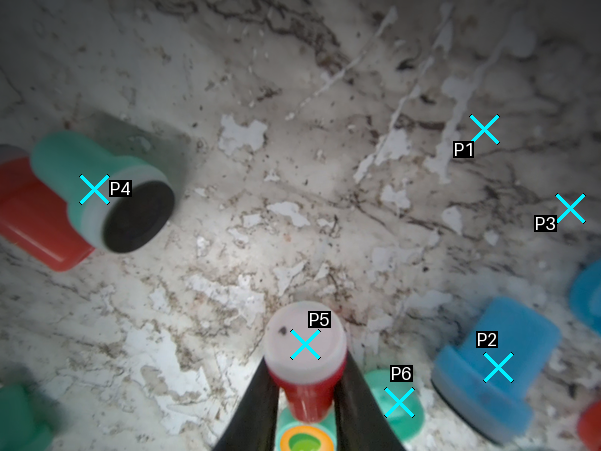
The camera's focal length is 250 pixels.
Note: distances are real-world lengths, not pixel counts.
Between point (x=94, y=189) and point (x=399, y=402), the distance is 118 millimeters.
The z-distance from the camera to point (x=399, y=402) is 95 millimeters.
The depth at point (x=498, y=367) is 74 millimeters.
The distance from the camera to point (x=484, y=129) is 75 millimeters.
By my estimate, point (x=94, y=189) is 64 millimeters from the camera.
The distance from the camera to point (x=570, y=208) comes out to 78 millimeters.
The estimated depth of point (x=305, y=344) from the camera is 76 millimeters.
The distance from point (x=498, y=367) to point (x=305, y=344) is 57 millimeters.
